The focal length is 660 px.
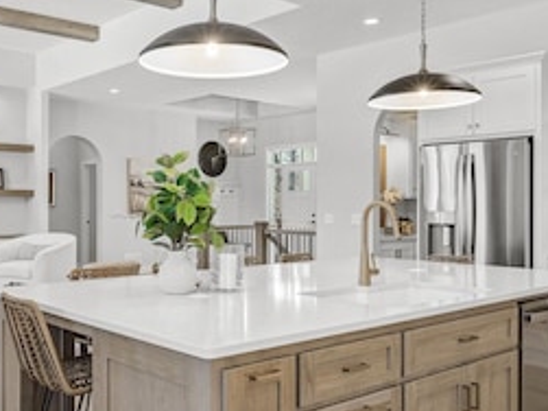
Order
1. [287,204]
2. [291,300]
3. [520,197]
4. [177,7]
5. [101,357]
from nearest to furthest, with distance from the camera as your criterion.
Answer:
1. [101,357]
2. [291,300]
3. [520,197]
4. [177,7]
5. [287,204]

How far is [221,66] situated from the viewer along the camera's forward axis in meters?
3.09

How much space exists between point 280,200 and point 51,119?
4.97 meters

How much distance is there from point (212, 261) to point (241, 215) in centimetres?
1093

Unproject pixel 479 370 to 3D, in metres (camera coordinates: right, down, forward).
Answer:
(0.79, 0.65, 2.69)

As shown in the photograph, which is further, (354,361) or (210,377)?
(354,361)

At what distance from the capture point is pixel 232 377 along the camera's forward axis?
177cm

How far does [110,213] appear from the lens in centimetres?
1079

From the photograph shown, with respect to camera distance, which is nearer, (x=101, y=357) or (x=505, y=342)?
(x=101, y=357)

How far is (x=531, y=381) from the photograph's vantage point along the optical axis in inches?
118

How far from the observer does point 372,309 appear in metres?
2.36

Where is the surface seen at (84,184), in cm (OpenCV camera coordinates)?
(-346, -37, 1172)

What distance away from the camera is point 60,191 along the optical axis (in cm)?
1200

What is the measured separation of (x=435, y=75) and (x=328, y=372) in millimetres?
1984

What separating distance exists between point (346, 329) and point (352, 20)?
164 inches

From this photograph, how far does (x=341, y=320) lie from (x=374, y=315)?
0.49 ft

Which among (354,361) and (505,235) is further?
(505,235)

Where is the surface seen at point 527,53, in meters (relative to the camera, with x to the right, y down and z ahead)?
(1.90, -1.15, 5.30)

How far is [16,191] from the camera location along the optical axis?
9.05 m

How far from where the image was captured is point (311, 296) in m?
2.69

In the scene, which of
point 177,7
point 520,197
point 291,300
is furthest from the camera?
point 177,7

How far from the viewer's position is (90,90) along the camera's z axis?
9077 mm

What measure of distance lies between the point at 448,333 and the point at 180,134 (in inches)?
383
